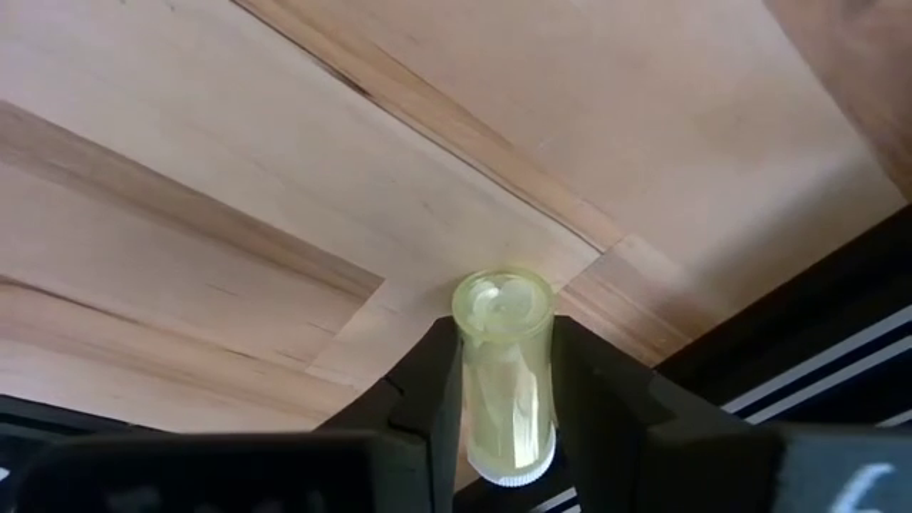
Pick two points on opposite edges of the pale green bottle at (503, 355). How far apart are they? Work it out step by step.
True size ≈ 5.3 cm
Edges: (502, 270), (507, 486)
Size in the image = √((507 - 502)² + (486 - 270)²) = 216 px
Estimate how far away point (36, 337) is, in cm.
11.1
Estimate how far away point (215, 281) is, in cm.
10.4
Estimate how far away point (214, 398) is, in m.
0.134
